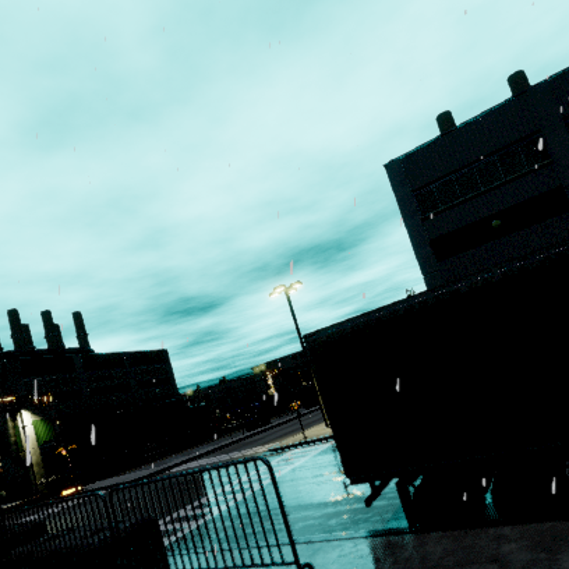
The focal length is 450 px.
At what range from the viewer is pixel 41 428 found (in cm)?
4524

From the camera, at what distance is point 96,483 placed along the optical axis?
123 feet

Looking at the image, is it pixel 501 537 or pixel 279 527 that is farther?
pixel 279 527

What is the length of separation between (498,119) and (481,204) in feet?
15.2

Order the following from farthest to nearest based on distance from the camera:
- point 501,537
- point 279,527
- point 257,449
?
point 257,449 > point 279,527 > point 501,537

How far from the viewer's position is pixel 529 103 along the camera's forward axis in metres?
26.8

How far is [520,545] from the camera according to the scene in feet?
18.9

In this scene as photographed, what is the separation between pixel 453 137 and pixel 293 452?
2048cm

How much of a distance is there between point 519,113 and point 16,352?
50.3 m

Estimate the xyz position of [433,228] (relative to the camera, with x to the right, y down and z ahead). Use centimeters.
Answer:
(878, -304, 2837)

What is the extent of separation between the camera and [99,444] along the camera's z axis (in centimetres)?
4816

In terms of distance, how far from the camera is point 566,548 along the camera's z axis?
541 centimetres

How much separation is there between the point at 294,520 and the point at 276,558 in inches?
125

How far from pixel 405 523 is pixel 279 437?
28169 mm

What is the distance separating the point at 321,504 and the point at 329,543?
4.01m

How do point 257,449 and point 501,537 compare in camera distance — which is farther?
point 257,449

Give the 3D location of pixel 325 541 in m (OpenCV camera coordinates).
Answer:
(0.75, 4.83, 7.76)

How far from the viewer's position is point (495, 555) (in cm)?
566

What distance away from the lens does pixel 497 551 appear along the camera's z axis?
5.78 meters

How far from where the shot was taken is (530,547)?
18.6 ft

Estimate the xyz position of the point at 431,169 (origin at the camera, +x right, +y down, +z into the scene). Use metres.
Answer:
(8.65, -6.52, 28.81)

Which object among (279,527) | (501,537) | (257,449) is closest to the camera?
(501,537)
